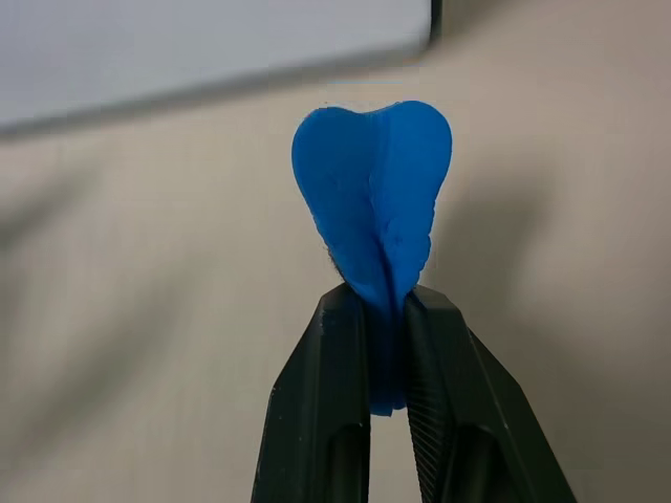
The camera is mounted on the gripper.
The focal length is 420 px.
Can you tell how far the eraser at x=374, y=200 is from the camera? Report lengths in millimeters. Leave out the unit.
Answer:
91
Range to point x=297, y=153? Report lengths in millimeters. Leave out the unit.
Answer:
92
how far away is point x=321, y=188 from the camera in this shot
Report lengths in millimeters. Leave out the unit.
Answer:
91
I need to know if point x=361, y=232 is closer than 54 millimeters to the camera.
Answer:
no
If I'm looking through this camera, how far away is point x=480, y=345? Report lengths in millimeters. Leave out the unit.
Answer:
71
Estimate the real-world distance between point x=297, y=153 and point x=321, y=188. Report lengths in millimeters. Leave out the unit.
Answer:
10
